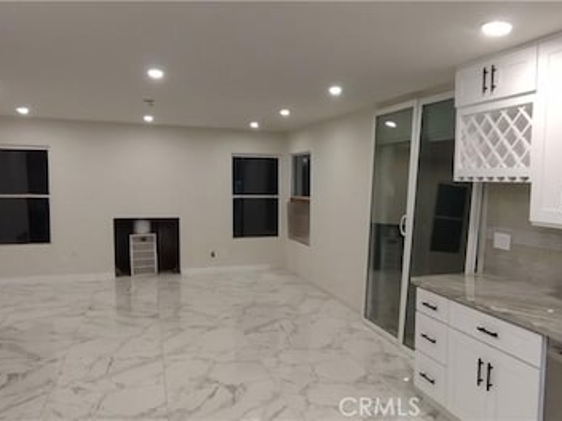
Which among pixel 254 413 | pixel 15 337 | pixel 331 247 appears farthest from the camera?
pixel 331 247

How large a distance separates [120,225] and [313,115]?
3505 millimetres

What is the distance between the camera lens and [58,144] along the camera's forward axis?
702cm

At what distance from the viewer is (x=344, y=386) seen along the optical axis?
11.5ft

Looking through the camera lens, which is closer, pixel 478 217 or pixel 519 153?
pixel 519 153

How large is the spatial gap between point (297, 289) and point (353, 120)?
248 centimetres

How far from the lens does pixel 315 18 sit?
236 cm

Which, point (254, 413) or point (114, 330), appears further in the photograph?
point (114, 330)

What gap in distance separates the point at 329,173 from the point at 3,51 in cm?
377

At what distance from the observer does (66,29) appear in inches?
107

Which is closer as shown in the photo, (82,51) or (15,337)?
(82,51)

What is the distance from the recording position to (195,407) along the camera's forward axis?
129 inches

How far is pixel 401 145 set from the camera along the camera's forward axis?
446 cm

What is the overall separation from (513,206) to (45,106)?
4.91m

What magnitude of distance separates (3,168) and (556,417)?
713 centimetres

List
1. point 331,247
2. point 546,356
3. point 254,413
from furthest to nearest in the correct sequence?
1. point 331,247
2. point 254,413
3. point 546,356

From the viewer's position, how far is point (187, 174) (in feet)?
24.7

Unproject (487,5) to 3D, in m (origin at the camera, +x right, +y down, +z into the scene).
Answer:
(0.93, -0.92, 2.08)

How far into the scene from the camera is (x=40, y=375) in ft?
12.6

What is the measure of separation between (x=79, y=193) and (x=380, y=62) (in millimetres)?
5355

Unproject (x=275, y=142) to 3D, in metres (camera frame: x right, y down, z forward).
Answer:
(-0.06, -1.09, 7.83)

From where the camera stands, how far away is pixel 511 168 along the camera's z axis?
8.88 ft

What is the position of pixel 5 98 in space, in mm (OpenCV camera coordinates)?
(-2688, -1112, 5116)
